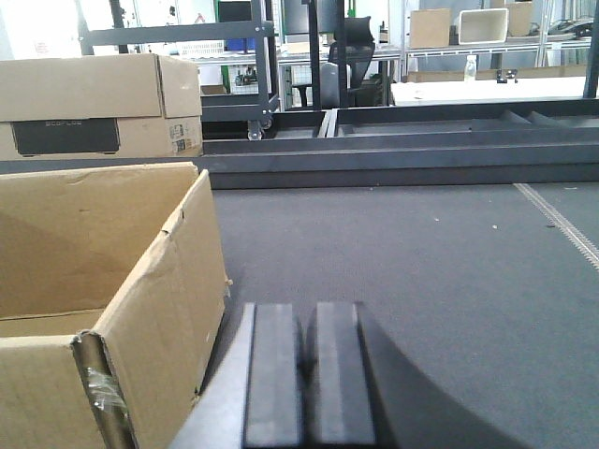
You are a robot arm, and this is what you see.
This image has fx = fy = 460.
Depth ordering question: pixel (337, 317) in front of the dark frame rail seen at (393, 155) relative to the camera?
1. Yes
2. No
1
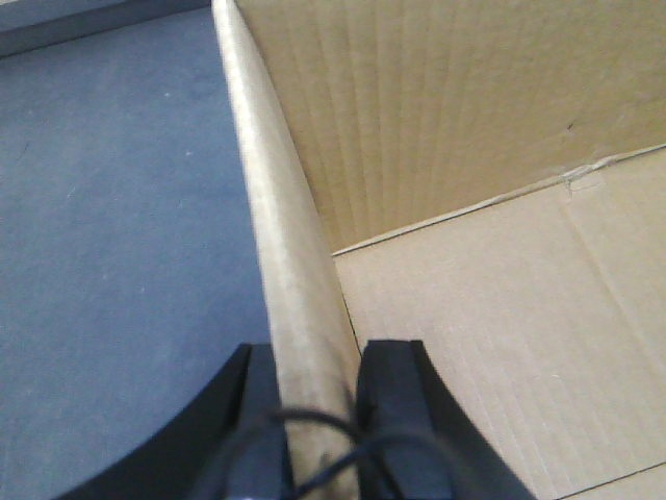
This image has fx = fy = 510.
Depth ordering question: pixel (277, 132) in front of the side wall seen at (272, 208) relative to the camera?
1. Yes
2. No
2
